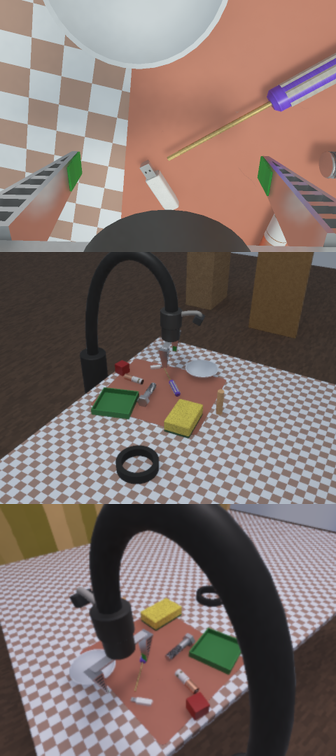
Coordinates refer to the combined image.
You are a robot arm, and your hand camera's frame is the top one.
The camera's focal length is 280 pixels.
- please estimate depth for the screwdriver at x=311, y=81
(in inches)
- 6.8 inches or so.
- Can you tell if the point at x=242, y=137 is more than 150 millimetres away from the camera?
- Yes.
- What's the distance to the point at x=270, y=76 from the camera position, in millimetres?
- Estimated at 191 millimetres.
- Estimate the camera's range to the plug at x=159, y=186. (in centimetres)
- Somewhere near 21.6 centimetres.
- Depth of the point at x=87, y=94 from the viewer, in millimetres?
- That's 200 millimetres.
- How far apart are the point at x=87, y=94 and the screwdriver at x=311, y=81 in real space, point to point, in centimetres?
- I get 15.0 centimetres.
